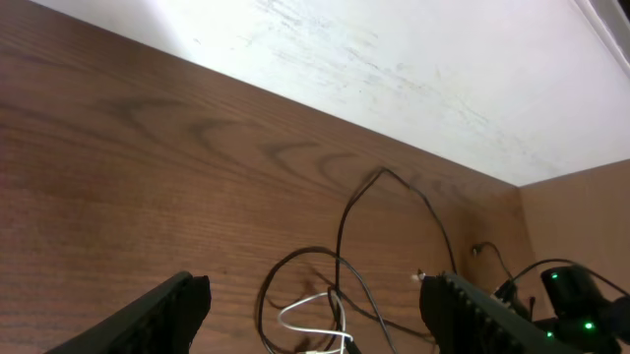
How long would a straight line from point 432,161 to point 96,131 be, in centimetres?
Close to 65.3 centimetres.
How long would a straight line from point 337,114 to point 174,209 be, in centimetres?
Close to 33.2 centimetres.
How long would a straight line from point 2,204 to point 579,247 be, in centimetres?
Close to 116.4 centimetres.
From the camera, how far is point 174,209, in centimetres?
37.4 centimetres or so.
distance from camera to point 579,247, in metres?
I'd say 0.862 metres.
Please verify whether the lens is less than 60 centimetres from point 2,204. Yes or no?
Yes.
